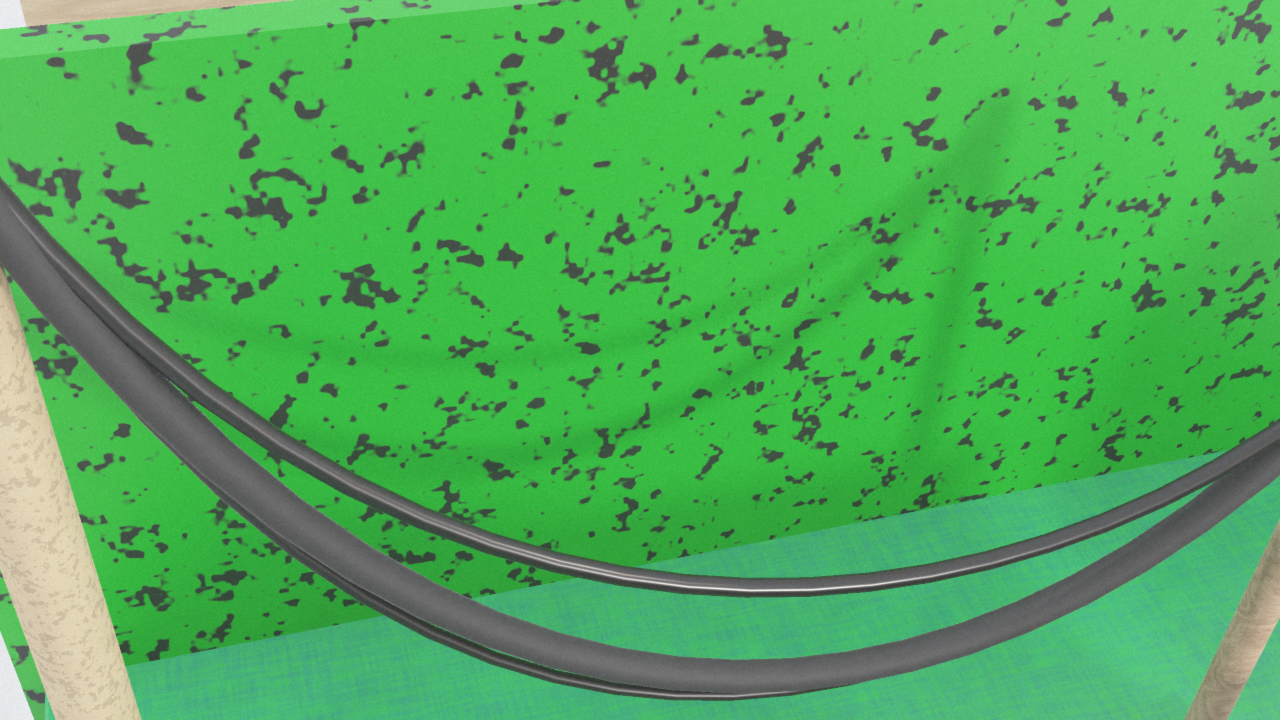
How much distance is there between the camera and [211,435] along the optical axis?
40.1 cm

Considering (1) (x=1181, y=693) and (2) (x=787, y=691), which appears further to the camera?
(1) (x=1181, y=693)

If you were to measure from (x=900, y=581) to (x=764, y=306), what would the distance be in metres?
0.193

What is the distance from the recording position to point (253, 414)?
40.3 centimetres

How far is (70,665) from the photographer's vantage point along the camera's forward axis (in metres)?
0.436

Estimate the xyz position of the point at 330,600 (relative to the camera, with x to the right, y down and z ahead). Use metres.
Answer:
(-0.148, 0.115, 0.717)

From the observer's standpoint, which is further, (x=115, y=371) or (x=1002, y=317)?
(x=1002, y=317)

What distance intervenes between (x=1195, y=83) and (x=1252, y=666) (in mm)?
251

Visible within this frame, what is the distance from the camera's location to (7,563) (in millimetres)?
407

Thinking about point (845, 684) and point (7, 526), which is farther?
point (845, 684)

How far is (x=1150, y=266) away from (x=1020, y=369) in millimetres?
79

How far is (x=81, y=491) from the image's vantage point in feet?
2.064

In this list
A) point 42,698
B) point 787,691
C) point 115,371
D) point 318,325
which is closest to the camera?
point 115,371

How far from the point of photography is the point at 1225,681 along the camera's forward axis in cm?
59.2

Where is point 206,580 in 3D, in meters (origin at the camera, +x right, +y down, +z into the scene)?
(-0.198, 0.100, 0.685)

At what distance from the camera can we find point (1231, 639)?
1.904ft

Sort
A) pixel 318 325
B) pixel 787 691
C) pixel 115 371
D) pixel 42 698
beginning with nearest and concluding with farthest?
pixel 115 371 < pixel 787 691 < pixel 318 325 < pixel 42 698

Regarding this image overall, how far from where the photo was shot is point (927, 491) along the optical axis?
794 mm

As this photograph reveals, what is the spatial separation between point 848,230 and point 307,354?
237mm

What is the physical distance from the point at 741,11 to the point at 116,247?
24.9 centimetres

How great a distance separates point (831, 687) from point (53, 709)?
0.860ft

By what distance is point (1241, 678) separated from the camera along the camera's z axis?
0.589m

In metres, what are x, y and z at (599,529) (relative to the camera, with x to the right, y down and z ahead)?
(-0.020, 0.083, 0.739)
